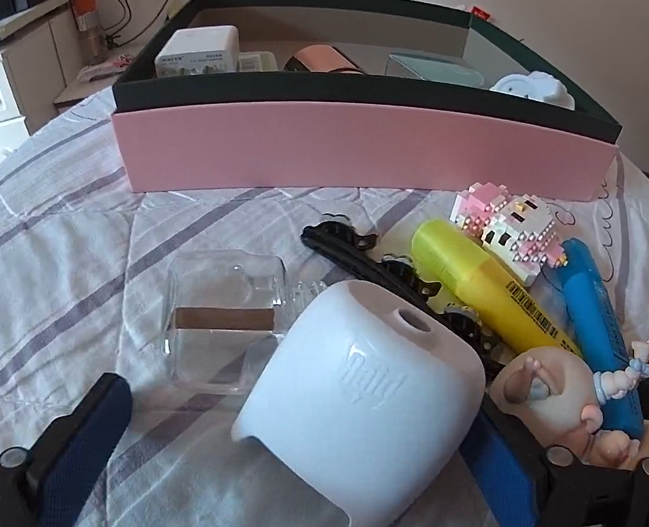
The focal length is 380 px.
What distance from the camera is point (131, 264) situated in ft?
0.455

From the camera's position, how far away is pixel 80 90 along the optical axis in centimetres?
84.4

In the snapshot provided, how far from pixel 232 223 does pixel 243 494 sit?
0.358 ft

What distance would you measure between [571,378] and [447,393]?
0.056 metres

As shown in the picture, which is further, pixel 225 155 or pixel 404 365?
pixel 225 155

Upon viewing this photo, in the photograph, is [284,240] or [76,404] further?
[284,240]

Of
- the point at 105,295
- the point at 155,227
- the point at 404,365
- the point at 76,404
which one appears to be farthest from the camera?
the point at 155,227

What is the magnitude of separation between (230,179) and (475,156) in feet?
0.399

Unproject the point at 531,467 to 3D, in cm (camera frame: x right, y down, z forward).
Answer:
(4.7, 4.4, 6.6)

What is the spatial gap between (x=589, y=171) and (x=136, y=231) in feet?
0.822

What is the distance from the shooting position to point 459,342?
82 millimetres

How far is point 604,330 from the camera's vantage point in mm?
119

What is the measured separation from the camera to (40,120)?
765 millimetres

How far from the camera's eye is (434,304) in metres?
0.137

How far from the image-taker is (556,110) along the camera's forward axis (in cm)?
16.0

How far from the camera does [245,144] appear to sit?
0.530ft

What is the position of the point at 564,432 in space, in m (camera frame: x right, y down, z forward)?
(0.072, 0.048, 0.088)

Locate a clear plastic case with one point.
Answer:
(223, 321)

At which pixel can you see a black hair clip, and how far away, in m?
(357, 256), 0.140 m
